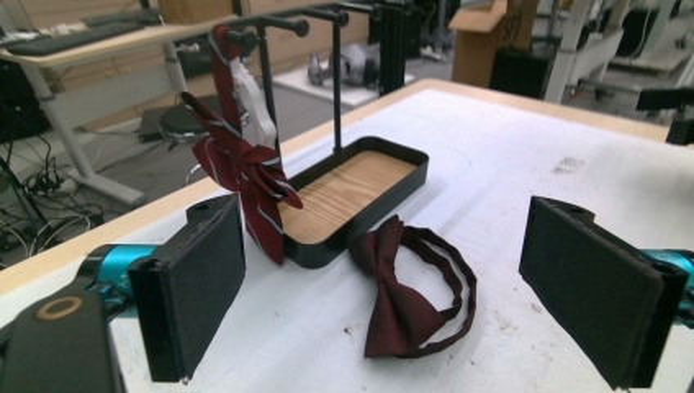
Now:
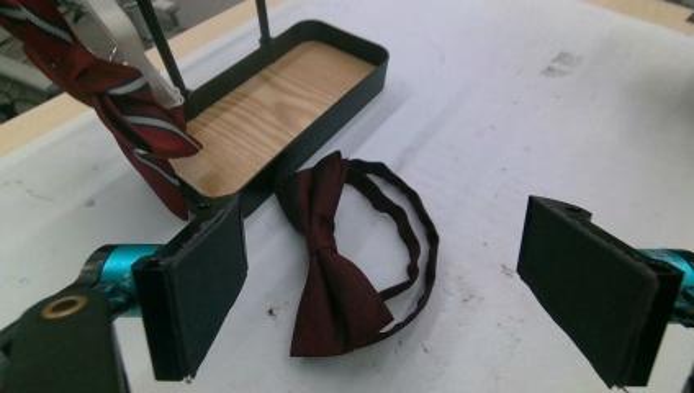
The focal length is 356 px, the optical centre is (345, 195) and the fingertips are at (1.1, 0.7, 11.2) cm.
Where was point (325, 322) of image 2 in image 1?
[392, 329]
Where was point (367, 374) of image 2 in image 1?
[426, 377]
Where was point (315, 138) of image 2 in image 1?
[375, 213]
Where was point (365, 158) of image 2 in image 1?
[415, 225]
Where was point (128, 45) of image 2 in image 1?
[271, 139]
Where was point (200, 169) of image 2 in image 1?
[292, 231]
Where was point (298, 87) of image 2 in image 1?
[361, 180]
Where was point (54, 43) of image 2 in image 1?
[232, 139]
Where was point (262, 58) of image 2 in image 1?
[334, 161]
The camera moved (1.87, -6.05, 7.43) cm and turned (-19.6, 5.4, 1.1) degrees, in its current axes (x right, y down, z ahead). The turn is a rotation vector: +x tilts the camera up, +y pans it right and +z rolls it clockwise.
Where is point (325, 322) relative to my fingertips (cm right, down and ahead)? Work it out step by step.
In image 1: (392, 329)
Lens distortion: small
Corrected for the turn = (392, 329) rotated by (19.6, -5.4, -1.1) degrees = (357, 200)
Disparity in y = 200 - 322 = -122 px
Pixels from centre = 200 - 195 = 5 px
Depth = (focal length · move down - pixels from centre · move ahead) / disparity = (356 · (-6.05) - 5 · 7.43) / (-122) = (-2153.8 - 37.15) / (-122) = -2190.95 / (-122) = 18.0 cm
Right of the camera = (x - centre x) · depth / focal length = (325 - 345) · 18.0 / 356 = -1.0 cm
Down from the camera = (y - centre y) · depth / focal length = (322 - 195) · 18.0 / 356 = 6.4 cm
Offset = (right, down, depth) - fingertips = (-1.0, 6.4, 18.0) - (1.1, 0.7, 11.2) = (-2.1, 5.7, 6.8) cm
If I closed now, would that point be between the fingertips? no
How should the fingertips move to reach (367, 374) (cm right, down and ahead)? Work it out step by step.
In image 1: (426, 377)
Lens distortion: small
Corrected for the turn = (426, 377) rotated by (19.6, -5.4, -1.1) degrees = (387, 239)
Disparity in y = 239 - 374 = -135 px
Pixels from centre = 239 - 195 = 44 px
Depth = (focal length · move down - pixels from centre · move ahead) / disparity = (356 · (-6.05) - 44 · 7.43) / (-135) = (-2153.8 - 326.92) / (-135) = -2480.72 / (-135) = 18.4 cm
Right of the camera = (x - centre x) · depth / focal length = (367 - 345) · 18.4 / 356 = 1.1 cm
Down from the camera = (y - centre y) · depth / focal length = (374 - 195) · 18.4 / 356 = 9.3 cm
Offset = (right, down, depth) - fingertips = (1.1, 9.3, 18.4) - (1.1, 0.7, 11.2) = (0.0, 8.6, 7.2) cm
If I closed now, would that point be between the fingertips? no
